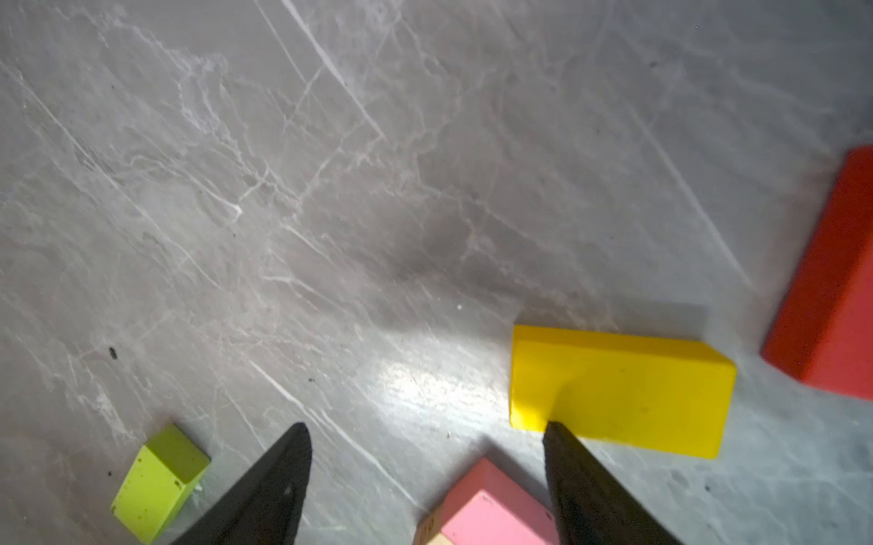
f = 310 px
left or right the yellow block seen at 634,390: Right
